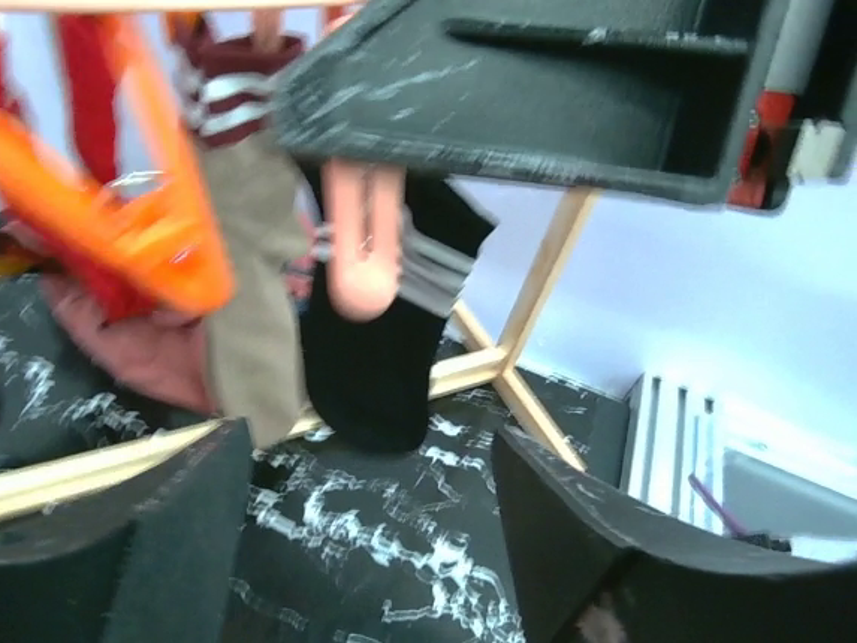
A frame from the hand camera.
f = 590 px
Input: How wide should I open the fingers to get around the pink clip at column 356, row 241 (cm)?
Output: 1.5 cm
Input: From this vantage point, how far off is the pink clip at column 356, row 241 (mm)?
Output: 119 mm
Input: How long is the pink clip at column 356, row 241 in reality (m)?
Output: 0.033 m
